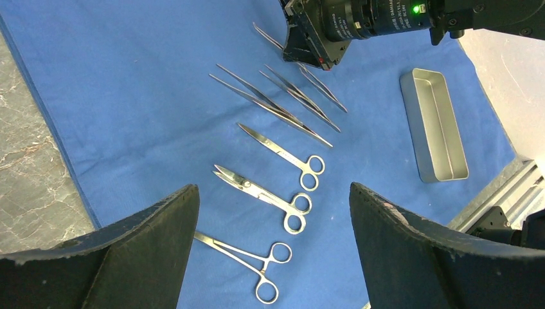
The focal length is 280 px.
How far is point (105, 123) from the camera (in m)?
0.292
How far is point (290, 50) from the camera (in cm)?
36.5
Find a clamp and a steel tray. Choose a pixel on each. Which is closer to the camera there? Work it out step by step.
Clamp: pixel (247, 253), depth ≈ 32.0 cm
Steel tray: pixel (433, 125), depth ≈ 50.8 cm
Comparison: 32.0 < 50.8
Answer: clamp
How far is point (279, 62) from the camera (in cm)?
40.2
